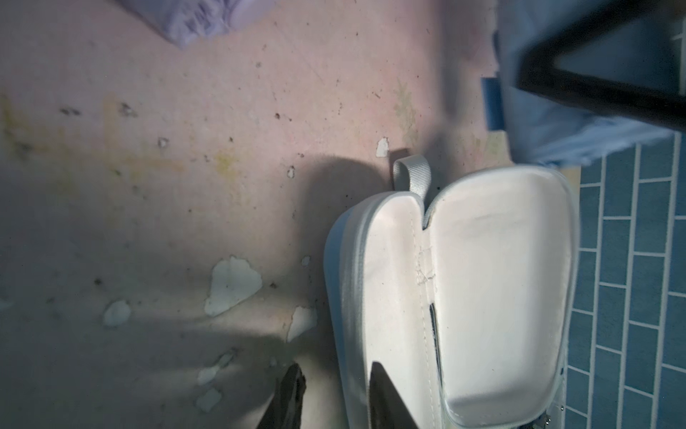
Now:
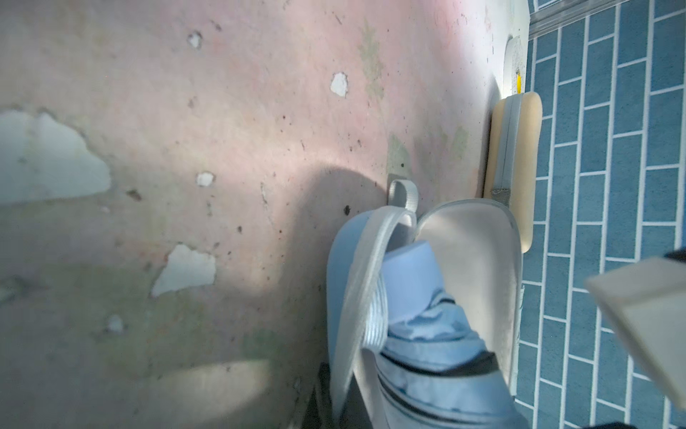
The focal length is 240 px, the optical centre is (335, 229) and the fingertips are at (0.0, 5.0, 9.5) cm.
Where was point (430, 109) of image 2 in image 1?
[461, 124]
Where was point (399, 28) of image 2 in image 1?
[427, 68]
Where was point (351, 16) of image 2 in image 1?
[387, 85]
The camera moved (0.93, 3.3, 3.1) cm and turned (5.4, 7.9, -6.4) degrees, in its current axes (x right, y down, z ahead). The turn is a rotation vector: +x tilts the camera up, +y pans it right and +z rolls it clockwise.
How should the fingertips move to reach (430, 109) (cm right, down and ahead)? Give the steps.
Match in image 1: (461, 124)
Lens distortion: small
Corrected for the turn = (461, 124) rotated by (-5.4, -7.9, 6.4) degrees = (427, 167)
Parallax in y = 167 - 109 = 58 px
Pixels from centre = 167 - 229 = -62 px
Depth = (focal length × move down - pixels from centre × move ahead) / parallax = (240 × 3.3 - (-62) × 3.1) / 58 = (792 - (-192.2)) / 58 = 984.2 / 58 = 17.0 cm
Right of the camera ≈ 6.7 cm
Down from the camera ≈ -7.9 cm
Offset = (right, down, depth) - fingertips = (6.7, -7.9, 17.0) - (0.0, 5.0, 9.5) = (6.7, -12.9, 7.5) cm
Between the fingers? no
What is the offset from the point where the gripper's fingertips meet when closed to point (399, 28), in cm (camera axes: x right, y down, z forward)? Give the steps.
Match in image 1: (427, 68)
Lens distortion: small
Corrected for the turn = (427, 68) rotated by (-5.4, -7.9, 6.4) degrees = (401, 113)
Parallax in y = 113 - 28 = 85 px
Pixels from centre = 113 - 229 = -116 px
Depth = (focal length × move down - pixels from centre × move ahead) / parallax = (240 × 3.3 - (-116) × 3.1) / 85 = (792 - (-359.6)) / 85 = 1151.6 / 85 = 13.5 cm
Right of the camera ≈ 3.6 cm
Down from the camera ≈ -10.6 cm
Offset = (right, down, depth) - fingertips = (3.6, -10.6, 13.5) - (0.0, 5.0, 9.5) = (3.6, -15.6, 4.0) cm
Between the fingers? no
